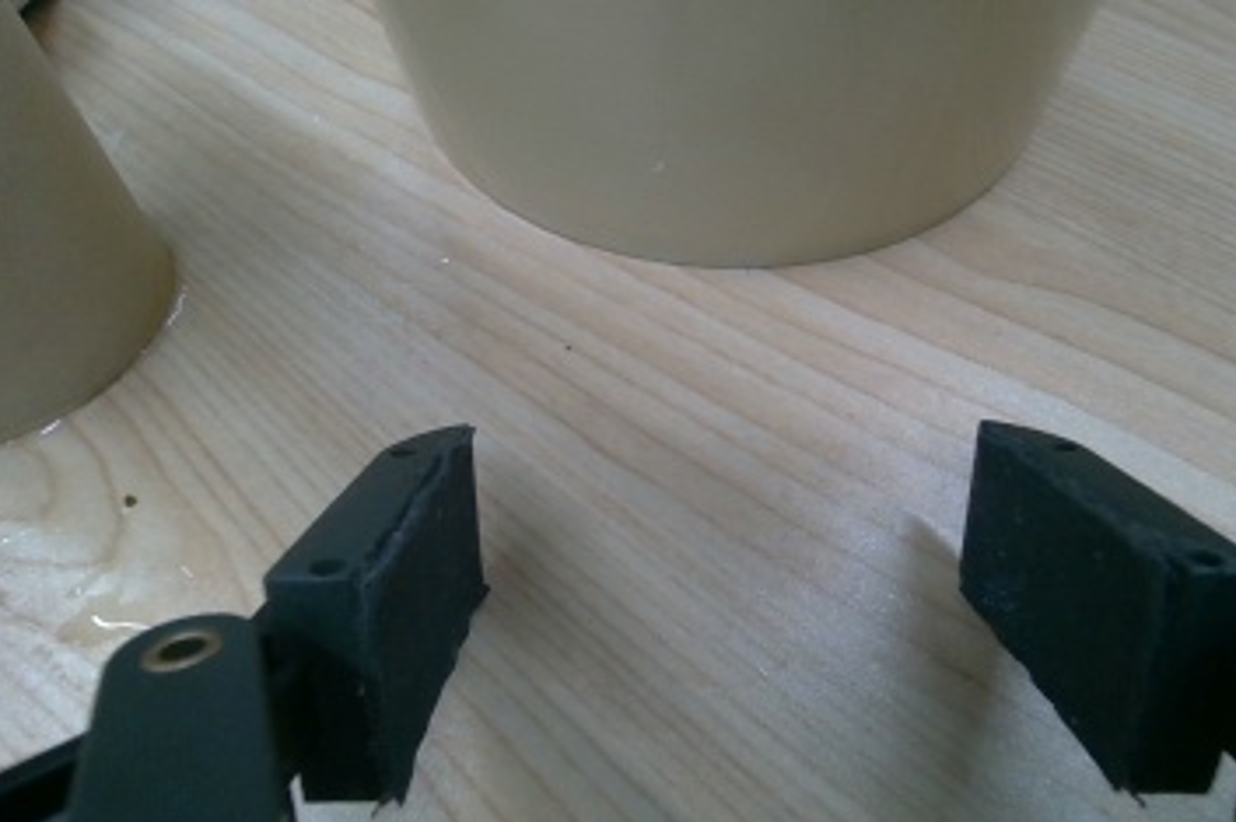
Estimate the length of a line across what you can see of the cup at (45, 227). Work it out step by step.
True size ≈ 5.3 cm
Endpoints: (45, 57), (45, 421)
Size in pixels = 421 - 57 = 364 px
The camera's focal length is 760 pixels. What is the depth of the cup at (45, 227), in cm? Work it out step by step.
Distance from the camera = focal length × true size / size in pixels = 760 × 5.3 / 364 = 11.1 cm
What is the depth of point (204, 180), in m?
0.15
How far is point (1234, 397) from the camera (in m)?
0.12
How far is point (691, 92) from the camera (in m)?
0.10
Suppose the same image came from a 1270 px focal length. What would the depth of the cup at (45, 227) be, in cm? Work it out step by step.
Distance from the camera = focal length × true size / size in pixels = 1270 × 5.3 / 364 = 18.5 cm
